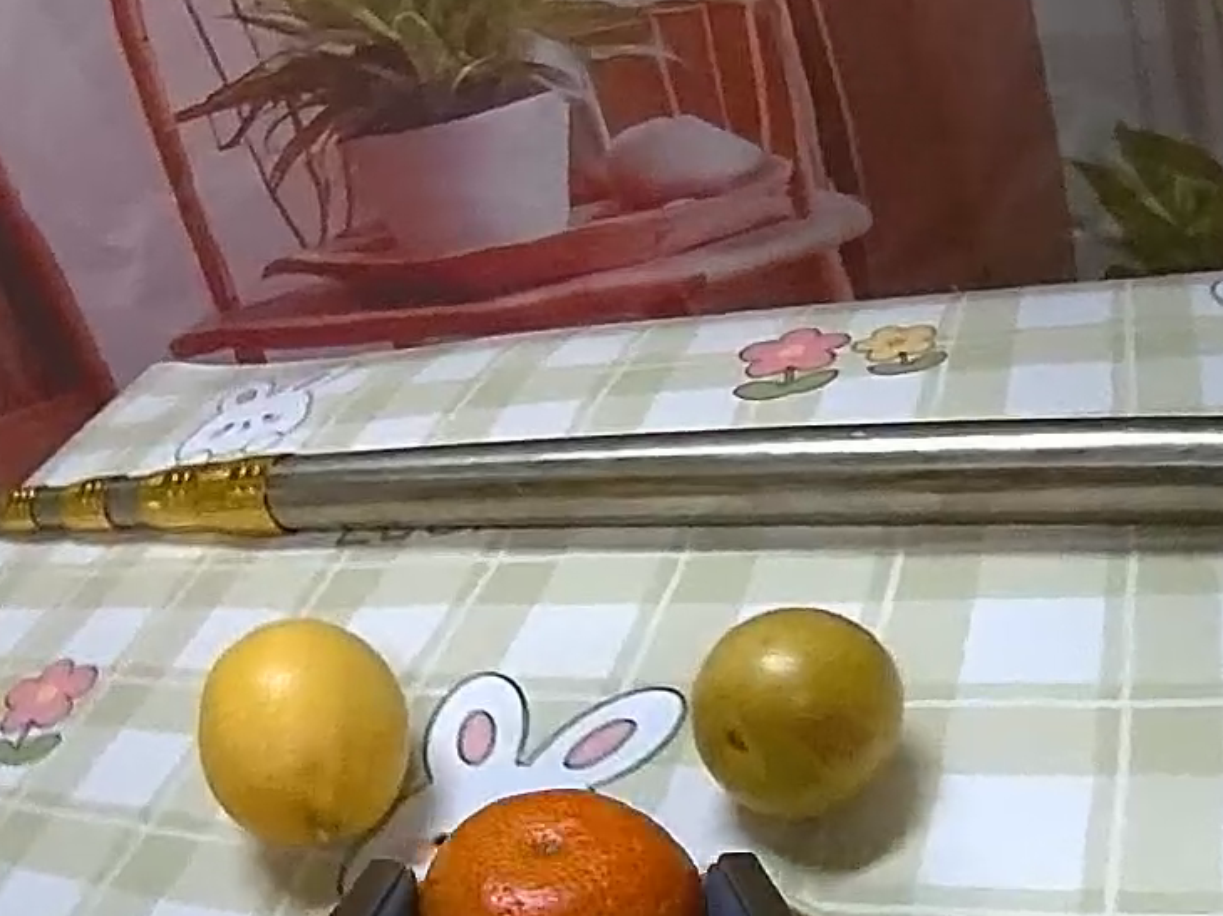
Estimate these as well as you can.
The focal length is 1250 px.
If the lemon and the greenish-yellow round fruit at (799,709) are sorted by x with reverse=True, which ends up last, the lemon or the greenish-yellow round fruit at (799,709)?
the lemon
Suppose an object were set at the exact midpoint of the lemon and the greenish-yellow round fruit at (799,709). Would it show up right of the lemon in the image?
yes
